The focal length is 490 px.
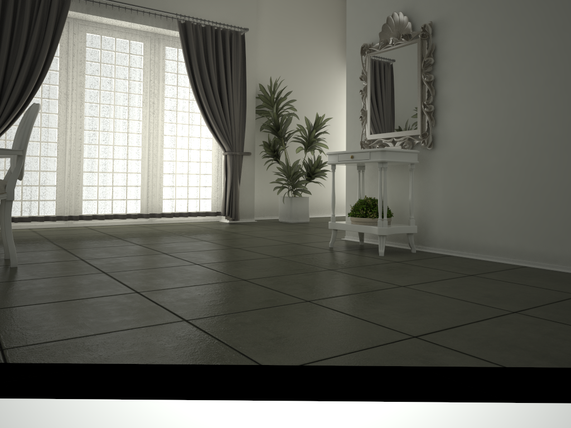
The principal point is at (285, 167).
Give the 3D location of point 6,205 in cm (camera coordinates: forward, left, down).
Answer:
(306, 173, 24)

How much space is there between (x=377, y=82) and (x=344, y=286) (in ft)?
7.68

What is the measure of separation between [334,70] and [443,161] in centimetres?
471

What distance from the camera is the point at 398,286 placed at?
2.55 metres

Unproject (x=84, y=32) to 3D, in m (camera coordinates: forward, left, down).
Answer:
(5.68, 2.32, -1.56)

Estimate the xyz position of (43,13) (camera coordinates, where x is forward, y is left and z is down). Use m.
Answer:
(5.32, 2.61, -1.66)

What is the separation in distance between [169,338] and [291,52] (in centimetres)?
658

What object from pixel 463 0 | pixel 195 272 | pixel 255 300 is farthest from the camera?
pixel 463 0

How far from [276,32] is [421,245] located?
15.4 ft

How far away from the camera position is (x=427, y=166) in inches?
156

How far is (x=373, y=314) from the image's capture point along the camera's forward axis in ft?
6.57

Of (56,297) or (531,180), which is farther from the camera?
(531,180)

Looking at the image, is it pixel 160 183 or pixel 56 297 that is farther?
pixel 160 183

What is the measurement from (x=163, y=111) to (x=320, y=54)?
3101 mm

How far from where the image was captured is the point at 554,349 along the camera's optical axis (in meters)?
1.59

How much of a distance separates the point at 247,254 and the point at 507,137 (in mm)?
2032

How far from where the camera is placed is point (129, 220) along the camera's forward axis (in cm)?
622

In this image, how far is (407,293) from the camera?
2399mm

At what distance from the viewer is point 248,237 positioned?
4899 mm

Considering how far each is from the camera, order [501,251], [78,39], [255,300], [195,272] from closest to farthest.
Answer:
[255,300] < [195,272] < [501,251] < [78,39]

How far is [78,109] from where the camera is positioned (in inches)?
221

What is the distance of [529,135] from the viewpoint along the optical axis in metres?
3.28
